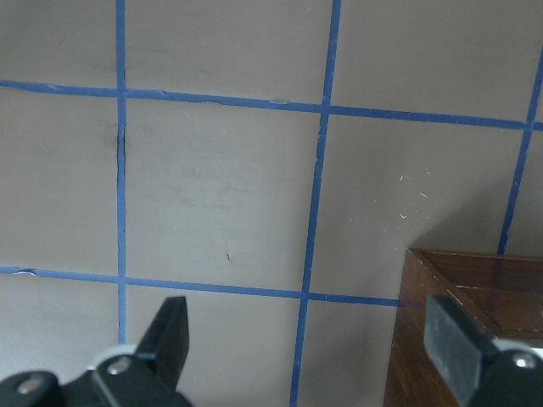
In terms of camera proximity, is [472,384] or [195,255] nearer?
[472,384]

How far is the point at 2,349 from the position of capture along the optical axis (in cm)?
54.2

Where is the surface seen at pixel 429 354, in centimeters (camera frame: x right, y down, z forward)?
(5.3, 5.4, 14.0)

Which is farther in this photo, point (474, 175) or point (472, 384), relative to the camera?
point (474, 175)

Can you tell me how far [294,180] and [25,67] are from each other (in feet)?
1.12

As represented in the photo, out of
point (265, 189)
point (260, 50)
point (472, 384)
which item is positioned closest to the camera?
point (472, 384)

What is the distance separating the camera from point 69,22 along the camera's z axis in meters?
0.45

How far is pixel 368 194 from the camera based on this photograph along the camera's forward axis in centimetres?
48.4

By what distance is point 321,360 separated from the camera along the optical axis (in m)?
0.54

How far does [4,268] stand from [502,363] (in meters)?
0.59

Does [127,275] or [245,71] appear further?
[127,275]

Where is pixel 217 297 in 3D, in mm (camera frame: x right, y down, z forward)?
(-79, 124, 518)

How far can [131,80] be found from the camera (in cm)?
46.0

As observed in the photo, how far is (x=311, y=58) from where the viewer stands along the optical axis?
0.45 meters

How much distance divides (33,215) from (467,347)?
531 mm

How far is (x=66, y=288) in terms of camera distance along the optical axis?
1.706 feet

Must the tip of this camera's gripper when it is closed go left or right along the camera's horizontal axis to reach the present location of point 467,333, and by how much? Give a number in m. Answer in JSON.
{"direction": "right", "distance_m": 0.042}

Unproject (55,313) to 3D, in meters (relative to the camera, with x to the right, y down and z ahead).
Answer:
(-0.298, 0.148, 0.528)

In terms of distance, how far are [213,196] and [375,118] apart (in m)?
0.21

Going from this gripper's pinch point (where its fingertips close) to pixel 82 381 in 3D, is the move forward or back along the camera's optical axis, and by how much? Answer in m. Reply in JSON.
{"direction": "back", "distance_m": 0.060}

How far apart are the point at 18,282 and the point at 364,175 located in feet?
1.54

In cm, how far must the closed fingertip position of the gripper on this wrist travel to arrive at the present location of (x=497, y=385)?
8.5

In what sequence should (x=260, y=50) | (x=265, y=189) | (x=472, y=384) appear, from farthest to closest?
(x=265, y=189)
(x=260, y=50)
(x=472, y=384)

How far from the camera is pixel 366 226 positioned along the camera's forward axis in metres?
0.49

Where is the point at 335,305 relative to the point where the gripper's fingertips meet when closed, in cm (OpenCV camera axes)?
(6.3, 9.6, 35.8)

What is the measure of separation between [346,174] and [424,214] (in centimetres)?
10.9

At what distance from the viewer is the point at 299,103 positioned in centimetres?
46.2
